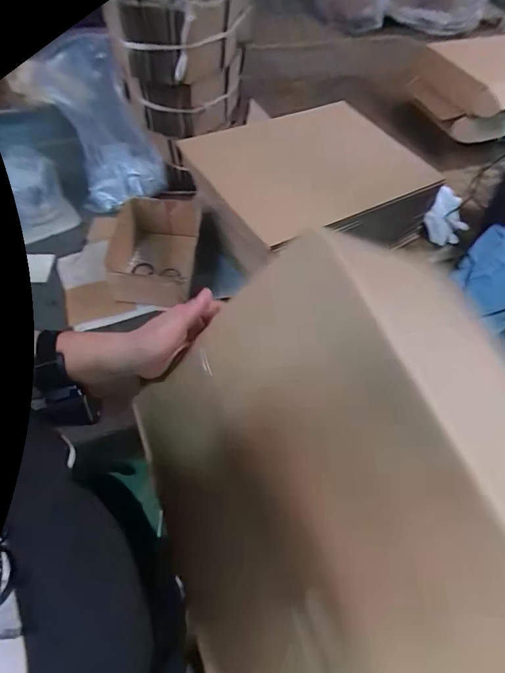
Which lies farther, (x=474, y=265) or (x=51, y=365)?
(x=474, y=265)

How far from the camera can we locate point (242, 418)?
406 millimetres

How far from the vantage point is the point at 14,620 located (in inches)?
8.00

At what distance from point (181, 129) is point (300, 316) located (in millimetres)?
569

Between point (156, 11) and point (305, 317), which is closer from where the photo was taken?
point (305, 317)

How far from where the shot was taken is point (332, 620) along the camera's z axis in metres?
0.366

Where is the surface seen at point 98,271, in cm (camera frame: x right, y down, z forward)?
(-30.6, -12.9, 77.3)

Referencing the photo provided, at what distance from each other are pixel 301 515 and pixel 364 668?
0.132m

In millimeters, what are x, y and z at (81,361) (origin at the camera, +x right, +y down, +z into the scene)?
(-186, 27, 422)

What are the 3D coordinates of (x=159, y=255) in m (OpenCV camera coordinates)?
(-0.208, -0.181, 0.866)

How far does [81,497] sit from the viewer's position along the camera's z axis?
1.371 ft

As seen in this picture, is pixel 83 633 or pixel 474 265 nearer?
pixel 83 633

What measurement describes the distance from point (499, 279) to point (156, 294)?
28.90 inches

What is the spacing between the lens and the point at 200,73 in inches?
32.10

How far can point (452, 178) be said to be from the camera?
104.8cm

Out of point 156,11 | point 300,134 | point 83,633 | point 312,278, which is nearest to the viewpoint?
point 83,633

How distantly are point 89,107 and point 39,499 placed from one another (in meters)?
0.782

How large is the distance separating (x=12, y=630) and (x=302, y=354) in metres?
0.270

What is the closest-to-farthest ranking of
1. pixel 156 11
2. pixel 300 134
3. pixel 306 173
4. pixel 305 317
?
pixel 305 317 < pixel 156 11 < pixel 300 134 < pixel 306 173

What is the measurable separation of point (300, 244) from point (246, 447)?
0.238m

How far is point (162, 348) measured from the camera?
0.421 metres

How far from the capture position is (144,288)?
2.379ft

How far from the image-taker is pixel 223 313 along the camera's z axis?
0.580m
